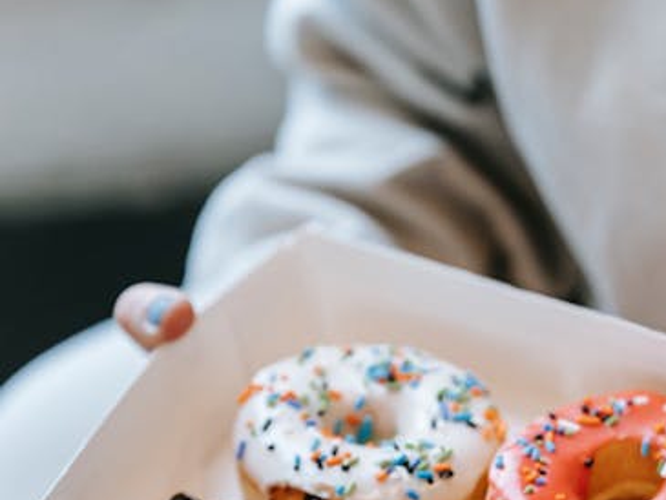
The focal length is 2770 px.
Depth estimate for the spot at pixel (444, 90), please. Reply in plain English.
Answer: The distance between the camera and the spot at pixel (444, 90) comes out to 106.2 centimetres.
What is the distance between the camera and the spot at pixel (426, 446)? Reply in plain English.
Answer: Along the camera's viewing axis, the spot at pixel (426, 446) is 93.9 centimetres out.
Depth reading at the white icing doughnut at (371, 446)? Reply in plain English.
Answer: The estimated depth of the white icing doughnut at (371, 446) from the camera is 97.0 centimetres.
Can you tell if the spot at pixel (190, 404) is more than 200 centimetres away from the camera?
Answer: no
